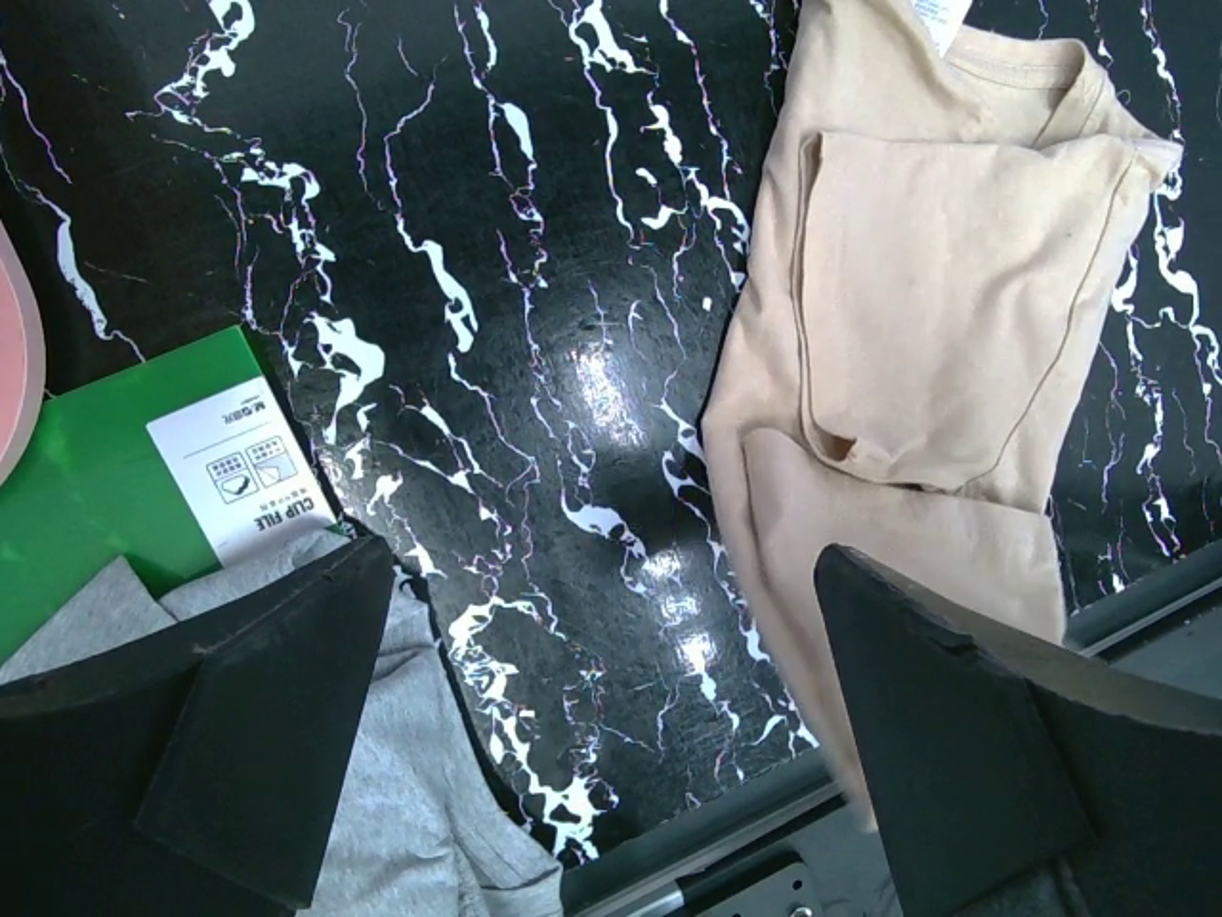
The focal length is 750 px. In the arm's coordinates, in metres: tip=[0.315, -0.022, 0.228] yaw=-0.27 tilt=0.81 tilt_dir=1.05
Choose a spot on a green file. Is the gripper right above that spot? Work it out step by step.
Green file: at (96, 497)
Spot straight below the gripper: (493, 466)
Gap right in the image ~ -0.169 m
Gap up in the image ~ -0.012 m
Image right, in the arm's axes = (cos(yaw), sin(yaw)) = (cos(-0.27), sin(-0.27)) = (0.964, -0.267)
Image up, in the arm's axes = (-sin(yaw), cos(yaw)) = (0.267, 0.964)
Move = gap right * image right + gap up * image up = -0.169 * (0.964, -0.267) + (-0.012) * (0.267, 0.964) = (-0.166, 0.034) m
Target = tip + move = (0.315, -0.022) + (-0.166, 0.034) = (0.149, 0.012) m
Distance to move = sqrt((-0.166)**2 + 0.034**2) = 0.169 m
Lined up (within 0.02 m)? 0.169 >= 0.02, so no
